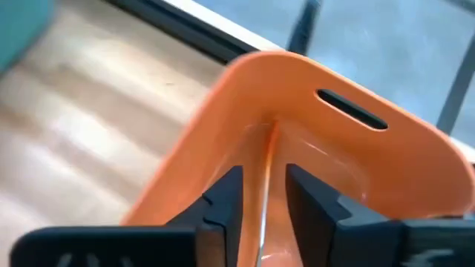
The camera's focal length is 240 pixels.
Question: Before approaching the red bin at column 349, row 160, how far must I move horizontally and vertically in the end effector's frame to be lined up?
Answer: 0.077 m to the right, 0.034 m down

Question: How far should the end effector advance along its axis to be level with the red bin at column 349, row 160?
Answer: Approximately 0.081 m

